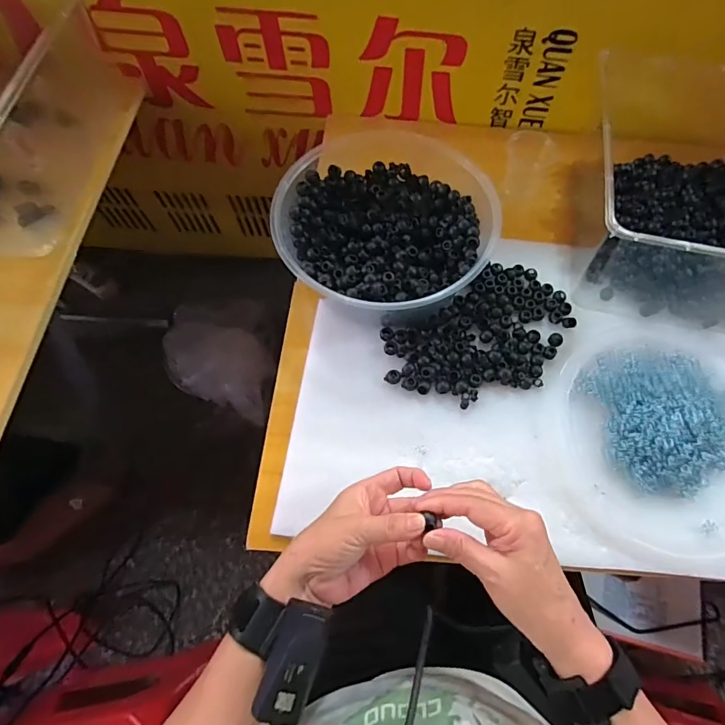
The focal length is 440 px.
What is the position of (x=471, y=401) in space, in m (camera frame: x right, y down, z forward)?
(0.126, 0.044, 0.492)

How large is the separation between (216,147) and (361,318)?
19.83 inches

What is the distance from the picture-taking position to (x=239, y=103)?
705 millimetres

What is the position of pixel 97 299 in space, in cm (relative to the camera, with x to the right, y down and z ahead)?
(-78.8, -19.2, 141.4)

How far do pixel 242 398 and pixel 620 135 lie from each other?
86.4 centimetres

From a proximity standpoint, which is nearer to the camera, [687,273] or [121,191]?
[687,273]

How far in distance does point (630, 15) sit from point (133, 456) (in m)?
1.315

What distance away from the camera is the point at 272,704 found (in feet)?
1.027

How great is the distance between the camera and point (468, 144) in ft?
2.236

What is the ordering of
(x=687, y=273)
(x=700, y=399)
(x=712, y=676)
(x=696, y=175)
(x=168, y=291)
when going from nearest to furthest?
(x=700, y=399), (x=687, y=273), (x=696, y=175), (x=712, y=676), (x=168, y=291)

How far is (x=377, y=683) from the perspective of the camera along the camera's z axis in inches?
16.37

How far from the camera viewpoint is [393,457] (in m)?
0.478

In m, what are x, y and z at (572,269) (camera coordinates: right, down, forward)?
(0.270, -0.119, 0.538)

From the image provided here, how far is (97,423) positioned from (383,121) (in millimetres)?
852

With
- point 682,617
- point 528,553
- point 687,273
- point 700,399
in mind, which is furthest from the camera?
point 682,617

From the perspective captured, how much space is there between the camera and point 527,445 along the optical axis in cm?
46.6

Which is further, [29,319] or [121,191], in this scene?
[121,191]

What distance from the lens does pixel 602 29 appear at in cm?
66.2

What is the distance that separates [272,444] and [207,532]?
0.674 meters

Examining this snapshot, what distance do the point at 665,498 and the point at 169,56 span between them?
2.843 ft

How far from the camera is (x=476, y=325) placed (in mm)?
523

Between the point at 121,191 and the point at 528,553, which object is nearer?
the point at 528,553

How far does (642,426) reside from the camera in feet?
1.449
